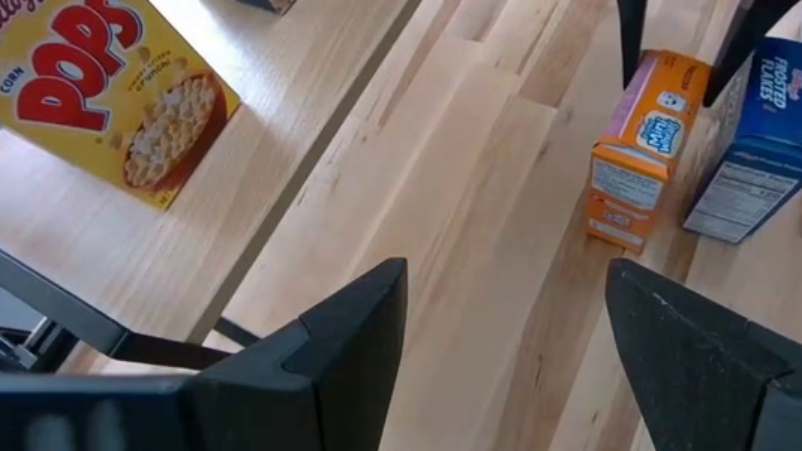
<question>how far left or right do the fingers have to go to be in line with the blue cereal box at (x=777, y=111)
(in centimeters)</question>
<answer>Right 14.0 cm</answer>
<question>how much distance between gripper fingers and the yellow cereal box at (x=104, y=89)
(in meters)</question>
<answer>0.194 m</answer>
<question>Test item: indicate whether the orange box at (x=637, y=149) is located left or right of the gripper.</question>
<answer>Right</answer>
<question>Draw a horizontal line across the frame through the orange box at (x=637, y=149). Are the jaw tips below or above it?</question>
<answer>Below</answer>
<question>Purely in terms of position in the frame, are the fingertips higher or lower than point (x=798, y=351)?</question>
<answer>Higher</answer>
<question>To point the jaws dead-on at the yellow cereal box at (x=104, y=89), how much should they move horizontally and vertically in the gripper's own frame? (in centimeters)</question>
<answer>Left 16.1 cm and up 3.0 cm</answer>
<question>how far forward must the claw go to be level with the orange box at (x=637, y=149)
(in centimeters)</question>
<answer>13.7 cm</answer>
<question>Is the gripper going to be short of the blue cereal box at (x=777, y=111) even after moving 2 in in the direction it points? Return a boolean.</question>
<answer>True</answer>
